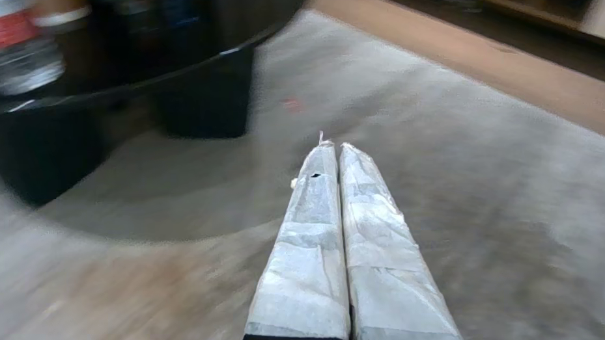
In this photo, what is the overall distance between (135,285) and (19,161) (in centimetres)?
33.7

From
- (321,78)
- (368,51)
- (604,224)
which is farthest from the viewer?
(368,51)

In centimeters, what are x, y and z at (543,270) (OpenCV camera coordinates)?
(48.6, 20.5, 85.6)

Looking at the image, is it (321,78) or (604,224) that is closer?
(604,224)

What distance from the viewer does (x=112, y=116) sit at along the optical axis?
1.157 m

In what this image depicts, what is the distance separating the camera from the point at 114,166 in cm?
104.1

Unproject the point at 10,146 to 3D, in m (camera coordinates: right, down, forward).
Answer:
(-0.554, -0.044, 0.791)

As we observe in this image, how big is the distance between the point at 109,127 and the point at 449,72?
1.040m

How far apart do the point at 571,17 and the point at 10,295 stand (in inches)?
69.85

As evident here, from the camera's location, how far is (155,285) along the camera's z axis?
0.824m

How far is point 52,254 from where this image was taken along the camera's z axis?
34.01 inches

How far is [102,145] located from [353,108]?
2.227ft

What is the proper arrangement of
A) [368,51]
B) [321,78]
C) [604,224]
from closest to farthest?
1. [604,224]
2. [321,78]
3. [368,51]

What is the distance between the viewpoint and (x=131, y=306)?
2.594 ft

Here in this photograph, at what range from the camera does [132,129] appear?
1136mm

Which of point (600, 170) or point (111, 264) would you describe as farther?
point (600, 170)

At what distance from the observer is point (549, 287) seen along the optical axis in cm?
83.0

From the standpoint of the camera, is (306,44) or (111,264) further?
(306,44)

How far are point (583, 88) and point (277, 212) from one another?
107.2cm

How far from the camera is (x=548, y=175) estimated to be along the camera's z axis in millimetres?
1047

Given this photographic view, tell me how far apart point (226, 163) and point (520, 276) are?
699 mm

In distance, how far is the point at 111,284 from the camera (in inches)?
32.41

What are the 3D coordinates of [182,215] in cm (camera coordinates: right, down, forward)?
(-27.1, 10.3, 94.2)
